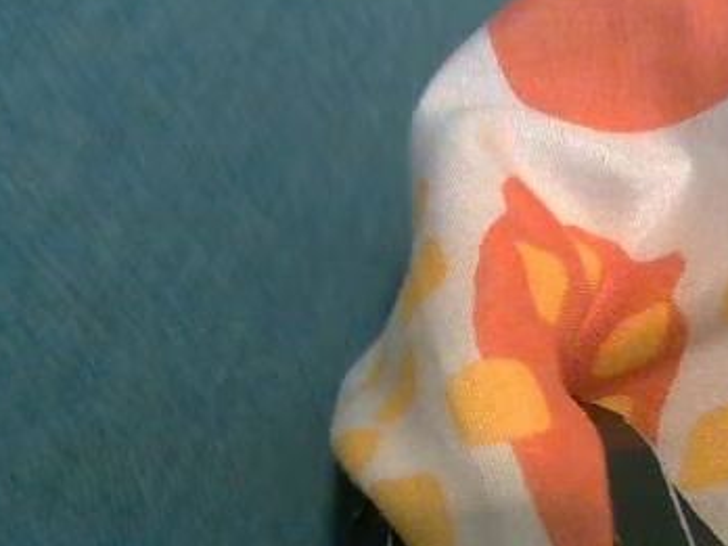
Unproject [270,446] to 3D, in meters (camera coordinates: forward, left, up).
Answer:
(0.124, 0.013, -0.025)

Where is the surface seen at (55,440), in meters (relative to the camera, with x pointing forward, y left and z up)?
(0.101, 0.036, -0.019)

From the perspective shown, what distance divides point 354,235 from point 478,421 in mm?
91

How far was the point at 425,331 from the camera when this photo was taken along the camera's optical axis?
0.253 ft

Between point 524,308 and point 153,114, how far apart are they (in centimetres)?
6.9

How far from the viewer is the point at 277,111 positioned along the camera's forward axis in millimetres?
148

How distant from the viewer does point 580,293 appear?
0.305ft

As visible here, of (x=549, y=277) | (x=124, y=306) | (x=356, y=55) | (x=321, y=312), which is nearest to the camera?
(x=549, y=277)

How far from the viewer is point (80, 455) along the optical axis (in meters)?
0.102

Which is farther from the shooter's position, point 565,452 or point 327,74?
point 327,74

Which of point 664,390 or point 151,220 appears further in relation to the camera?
point 151,220

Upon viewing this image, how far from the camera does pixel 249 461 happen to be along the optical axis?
12.0 centimetres

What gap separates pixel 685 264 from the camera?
98 millimetres

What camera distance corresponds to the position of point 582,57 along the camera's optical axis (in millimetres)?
102

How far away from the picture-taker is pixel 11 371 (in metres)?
0.100

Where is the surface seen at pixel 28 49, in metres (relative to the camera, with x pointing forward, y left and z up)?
(0.114, 0.042, 0.028)

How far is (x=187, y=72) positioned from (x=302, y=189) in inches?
1.06

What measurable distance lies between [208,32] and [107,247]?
4.4 centimetres

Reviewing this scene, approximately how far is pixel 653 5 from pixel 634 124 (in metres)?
0.014

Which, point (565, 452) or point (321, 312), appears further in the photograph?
point (321, 312)

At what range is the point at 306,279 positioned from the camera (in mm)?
142

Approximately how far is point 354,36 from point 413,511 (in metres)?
0.127

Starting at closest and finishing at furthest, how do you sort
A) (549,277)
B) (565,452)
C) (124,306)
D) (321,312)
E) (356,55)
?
(565,452) < (549,277) < (124,306) < (321,312) < (356,55)
